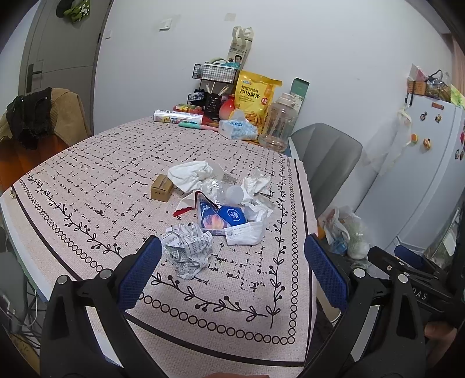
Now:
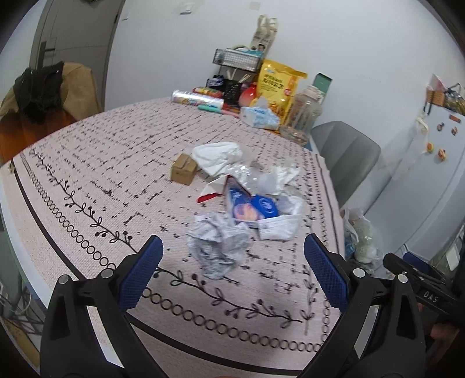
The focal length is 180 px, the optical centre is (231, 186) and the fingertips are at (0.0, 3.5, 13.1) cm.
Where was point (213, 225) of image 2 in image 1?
[177, 235]
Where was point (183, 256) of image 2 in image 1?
[161, 261]
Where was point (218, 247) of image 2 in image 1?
[184, 252]
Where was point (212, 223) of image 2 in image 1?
[176, 233]
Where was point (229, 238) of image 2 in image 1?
[189, 245]
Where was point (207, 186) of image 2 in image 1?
[181, 201]
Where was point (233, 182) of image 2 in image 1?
[202, 197]
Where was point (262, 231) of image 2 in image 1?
[228, 238]
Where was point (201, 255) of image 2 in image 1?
[172, 259]
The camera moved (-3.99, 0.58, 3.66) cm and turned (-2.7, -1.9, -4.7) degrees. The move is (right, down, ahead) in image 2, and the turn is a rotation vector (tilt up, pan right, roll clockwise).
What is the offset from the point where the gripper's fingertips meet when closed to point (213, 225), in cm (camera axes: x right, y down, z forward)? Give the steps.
Same point in image 1: (177, 235)
Lens distortion: too large to triangulate
Depth ~ 14.6 cm
Right of the camera = (x - centre x) * depth / focal length = (213 - 231) * 14.6 / 180 = -1.5 cm
Down from the camera = (y - centre y) * depth / focal length = (225 - 186) * 14.6 / 180 = 3.2 cm
Offset = (right, down, depth) - fingertips = (-1.5, 3.2, 14.6) - (0.0, 3.5, 13.1) = (-1.5, -0.3, 1.5) cm
Between the fingers? no
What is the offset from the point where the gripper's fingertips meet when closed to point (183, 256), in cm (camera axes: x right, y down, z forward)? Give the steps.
Same point in image 1: (161, 261)
Lens distortion: too large to triangulate
Depth ~ 17.6 cm
Right of the camera ~ -5.2 cm
Down from the camera ~ 7.4 cm
Offset = (right, down, depth) - fingertips = (-5.2, 7.4, 17.6) - (0.0, 3.5, 13.1) = (-5.2, 3.9, 4.5) cm
Between the fingers? no
